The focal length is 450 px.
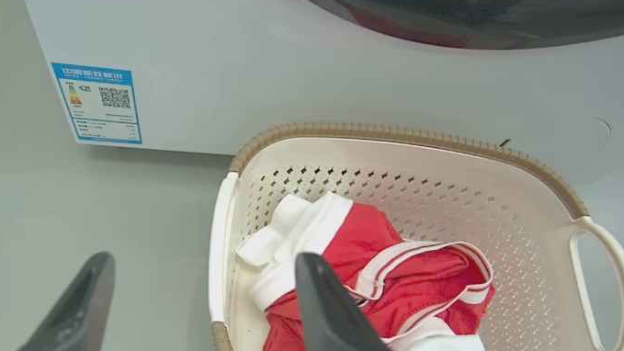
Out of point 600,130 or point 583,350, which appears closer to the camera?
point 583,350

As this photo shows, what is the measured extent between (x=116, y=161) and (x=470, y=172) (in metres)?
0.373

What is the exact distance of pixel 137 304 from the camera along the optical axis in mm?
421

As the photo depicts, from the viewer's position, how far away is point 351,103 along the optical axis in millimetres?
450

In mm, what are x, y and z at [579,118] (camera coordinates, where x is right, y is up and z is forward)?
(248, 50, 497)

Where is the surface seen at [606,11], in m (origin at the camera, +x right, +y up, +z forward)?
(0.189, 0.105, 0.356)

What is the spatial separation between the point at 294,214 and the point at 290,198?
1.6cm

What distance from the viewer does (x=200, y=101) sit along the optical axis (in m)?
0.435

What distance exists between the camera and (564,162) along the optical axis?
56.3 cm

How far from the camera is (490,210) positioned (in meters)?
0.462

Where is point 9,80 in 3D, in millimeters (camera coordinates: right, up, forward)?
(-388, 132, 534)

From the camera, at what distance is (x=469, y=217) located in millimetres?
474

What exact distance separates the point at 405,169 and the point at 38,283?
0.379 m

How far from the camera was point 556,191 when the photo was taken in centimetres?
42.5

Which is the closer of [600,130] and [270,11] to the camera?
[270,11]

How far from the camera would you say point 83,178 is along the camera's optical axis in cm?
48.4

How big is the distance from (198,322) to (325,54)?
27.5 centimetres

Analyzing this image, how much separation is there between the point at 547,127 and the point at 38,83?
22.91 inches

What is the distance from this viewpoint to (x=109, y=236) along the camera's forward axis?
1.493 feet

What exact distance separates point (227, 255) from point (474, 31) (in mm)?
229
